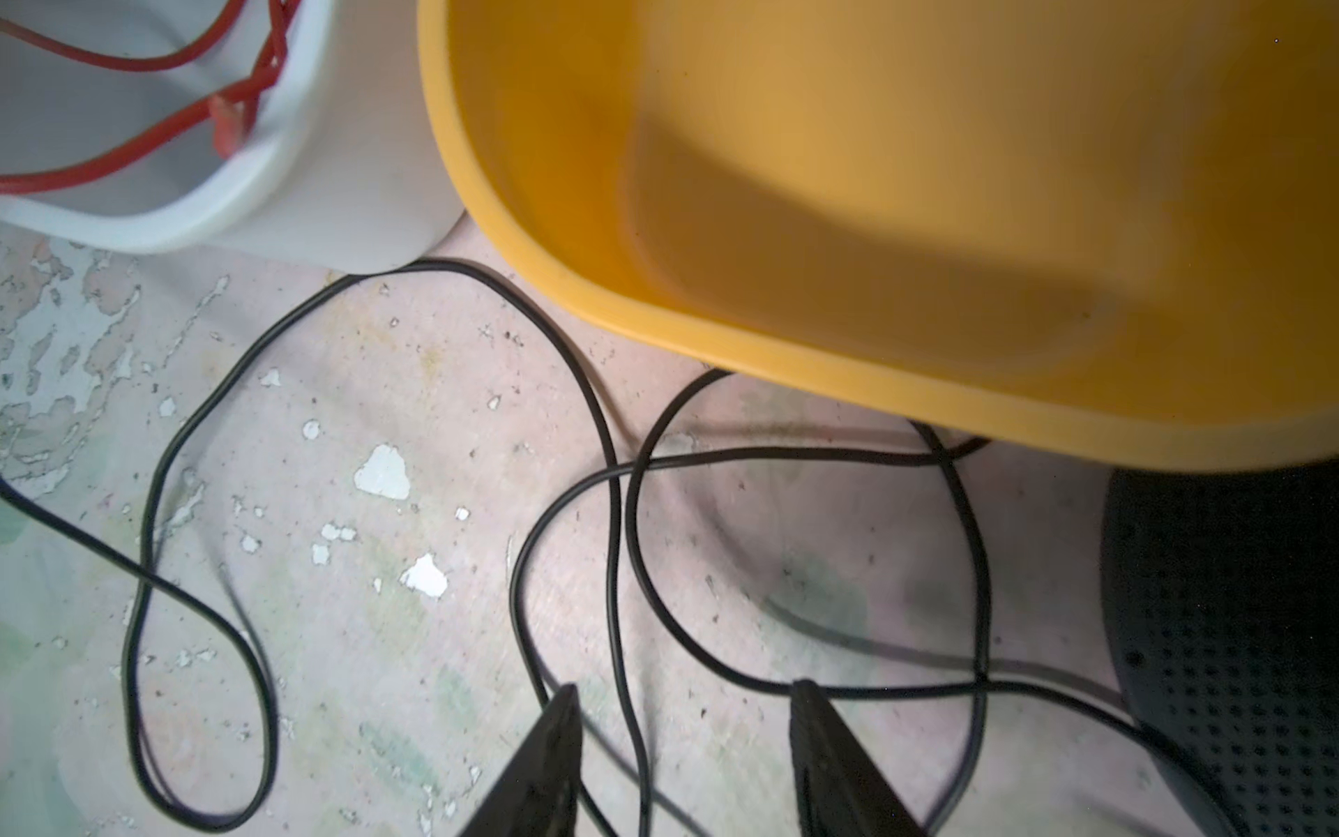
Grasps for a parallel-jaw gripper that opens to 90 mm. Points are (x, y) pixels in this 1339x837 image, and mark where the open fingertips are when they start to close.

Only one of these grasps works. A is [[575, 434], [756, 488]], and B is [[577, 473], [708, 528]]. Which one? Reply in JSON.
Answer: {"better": "B", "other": "blocked"}

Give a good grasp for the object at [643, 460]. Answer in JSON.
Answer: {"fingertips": [[595, 488], [689, 528]]}

